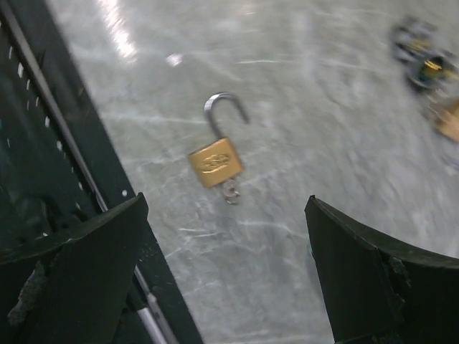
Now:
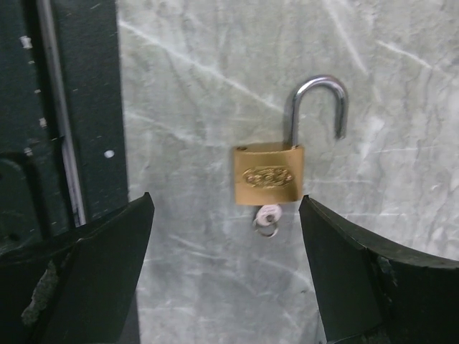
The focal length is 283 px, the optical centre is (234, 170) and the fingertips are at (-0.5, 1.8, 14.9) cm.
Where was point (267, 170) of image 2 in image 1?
[211, 159]
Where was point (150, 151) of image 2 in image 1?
[144, 178]
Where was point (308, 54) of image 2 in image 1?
[204, 86]
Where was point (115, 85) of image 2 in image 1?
[111, 149]
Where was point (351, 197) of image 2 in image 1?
[278, 156]
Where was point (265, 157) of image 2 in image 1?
[206, 152]
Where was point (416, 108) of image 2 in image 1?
[283, 86]
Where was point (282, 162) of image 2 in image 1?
[217, 151]
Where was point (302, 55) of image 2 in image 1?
[201, 88]
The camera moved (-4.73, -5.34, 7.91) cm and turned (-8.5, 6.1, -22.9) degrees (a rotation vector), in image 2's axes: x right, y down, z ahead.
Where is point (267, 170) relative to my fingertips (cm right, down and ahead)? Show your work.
Same point in image 1: (211, 159)
Lens distortion: small
Corrected for the turn = (211, 159) rotated by (8.5, -6.1, 22.9) degrees = (195, 103)
Parallax in x = 195 − 267 = -72 px
Pixels from centre = 195 − 234 = -39 px
Depth = (focal length × move right − pixels from centre × move ahead) ÷ parallax = (283 × (-4.73) − (-39) × 7.91) ÷ (-72) = (-1338.59 − (-308.49)) ÷ (-72) = -1030.1 ÷ (-72) = 14.3 cm
Right of the camera = (x − centre x) × depth ÷ focal length = (267 − 234) × 14.3 ÷ 283 = 1.7 cm
Down from the camera = (y − centre y) × depth ÷ focal length = (170 − 170) × 14.3 ÷ 283 = 0.0 cm
Offset = (right, down, depth) − fingertips = (1.7, 0.0, 14.3) − (-0.5, 1.8, 14.9) = (2.2, -1.8, -0.6) cm
Between the fingers? maybe
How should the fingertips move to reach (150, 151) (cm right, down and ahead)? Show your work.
Same point in image 1: (144, 178)
Lens distortion: small
Corrected for the turn = (144, 178) rotated by (8.5, -6.1, 22.9) degrees = (121, 92)
Parallax in y = 92 − 151 = -59 px
Pixels from centre = 92 − 170 = -78 px
Depth = (focal length × move down − pixels from centre × move ahead) ÷ parallax = (283 × (-5.34) − (-78) × 7.91) ÷ (-59) = (-1511.22 − (-616.98)) ÷ (-59) = -894.24 ÷ (-59) = 15.2 cm
Right of the camera = (x − centre x) × depth ÷ focal length = (150 − 234) × 15.2 ÷ 283 = -4.5 cm
Down from the camera = (y − centre y) × depth ÷ focal length = (151 − 170) × 15.2 ÷ 283 = -1.0 cm
Offset = (right, down, depth) − fingertips = (-4.5, -1.0, 15.2) − (-0.5, 1.8, 14.9) = (-4.0, -2.8, 0.3) cm
Between the fingers? no
